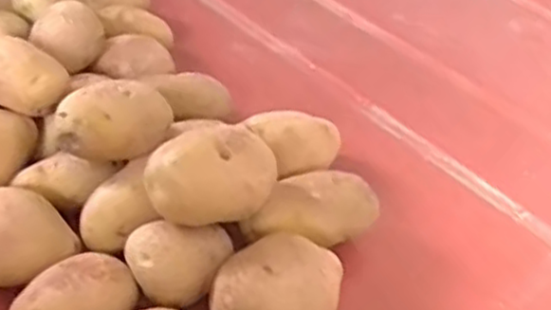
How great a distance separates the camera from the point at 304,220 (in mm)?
459

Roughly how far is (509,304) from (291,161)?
16.5cm

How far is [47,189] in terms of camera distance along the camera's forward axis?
463 millimetres

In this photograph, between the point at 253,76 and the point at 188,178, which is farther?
the point at 253,76

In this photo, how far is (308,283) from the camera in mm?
395

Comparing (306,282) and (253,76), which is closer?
(306,282)

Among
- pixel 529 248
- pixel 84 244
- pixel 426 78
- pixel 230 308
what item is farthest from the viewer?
pixel 426 78

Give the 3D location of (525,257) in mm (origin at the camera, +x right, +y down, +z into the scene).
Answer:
(167, 68, 505)

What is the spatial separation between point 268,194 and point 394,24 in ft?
1.065

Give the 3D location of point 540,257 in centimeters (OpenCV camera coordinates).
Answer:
(17.7, 6.8, 50.6)

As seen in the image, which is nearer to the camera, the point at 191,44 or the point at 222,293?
the point at 222,293

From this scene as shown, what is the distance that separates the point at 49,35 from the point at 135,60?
0.073 metres

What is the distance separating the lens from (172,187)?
0.402 metres

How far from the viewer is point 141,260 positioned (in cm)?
41.1

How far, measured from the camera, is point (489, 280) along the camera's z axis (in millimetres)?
487

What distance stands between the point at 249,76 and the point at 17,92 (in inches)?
9.90

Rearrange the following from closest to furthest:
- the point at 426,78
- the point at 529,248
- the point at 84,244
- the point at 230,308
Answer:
the point at 230,308 < the point at 84,244 < the point at 529,248 < the point at 426,78

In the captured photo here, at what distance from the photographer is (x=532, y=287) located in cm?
48.6

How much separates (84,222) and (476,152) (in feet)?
0.994

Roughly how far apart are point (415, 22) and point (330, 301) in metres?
0.392

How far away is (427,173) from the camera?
55.3cm

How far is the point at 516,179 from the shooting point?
1.834ft

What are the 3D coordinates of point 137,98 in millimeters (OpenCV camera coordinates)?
(-87, -36, 461)
